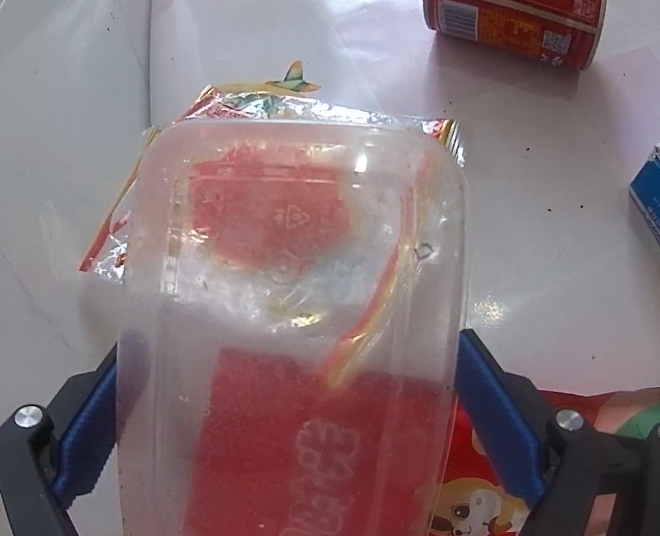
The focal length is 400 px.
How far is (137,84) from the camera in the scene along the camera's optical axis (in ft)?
0.832

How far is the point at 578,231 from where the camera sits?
0.497 feet

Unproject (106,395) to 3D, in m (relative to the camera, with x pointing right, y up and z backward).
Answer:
(-0.053, -0.032, -0.083)

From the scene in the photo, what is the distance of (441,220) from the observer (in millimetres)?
99

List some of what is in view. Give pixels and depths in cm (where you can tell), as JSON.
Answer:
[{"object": "foil snack wrapper", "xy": [268, 103], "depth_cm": 20.0}, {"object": "clear plastic container", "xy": [293, 311]}]

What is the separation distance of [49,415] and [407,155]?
10.7cm

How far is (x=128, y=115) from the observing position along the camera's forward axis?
0.234m

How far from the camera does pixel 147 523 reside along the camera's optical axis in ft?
0.291

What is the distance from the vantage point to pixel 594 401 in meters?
0.123

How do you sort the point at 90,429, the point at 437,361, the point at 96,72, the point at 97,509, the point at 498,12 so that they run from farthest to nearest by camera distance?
the point at 96,72, the point at 498,12, the point at 97,509, the point at 437,361, the point at 90,429

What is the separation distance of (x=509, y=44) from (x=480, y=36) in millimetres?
16

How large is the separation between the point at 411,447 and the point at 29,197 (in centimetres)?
17.9

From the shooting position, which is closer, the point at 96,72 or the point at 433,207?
the point at 433,207

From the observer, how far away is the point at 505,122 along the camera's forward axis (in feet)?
0.564

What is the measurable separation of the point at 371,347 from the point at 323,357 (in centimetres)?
1.2

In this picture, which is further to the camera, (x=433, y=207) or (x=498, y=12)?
(x=498, y=12)

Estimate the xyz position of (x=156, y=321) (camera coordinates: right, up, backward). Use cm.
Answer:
(-4.3, -1.4, -9.3)

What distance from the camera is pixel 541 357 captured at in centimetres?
14.2
